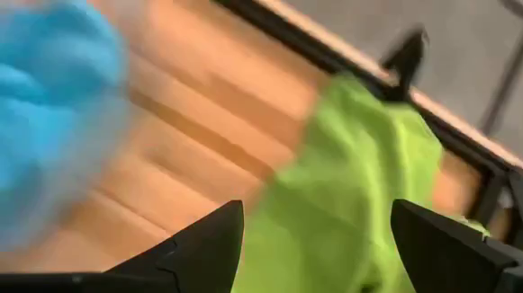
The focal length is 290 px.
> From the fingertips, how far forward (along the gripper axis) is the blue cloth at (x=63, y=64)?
15.5 cm.
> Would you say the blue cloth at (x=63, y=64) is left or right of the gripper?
Left.
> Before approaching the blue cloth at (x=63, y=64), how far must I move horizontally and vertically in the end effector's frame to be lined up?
20.1 cm to the left, 4.7 cm up.
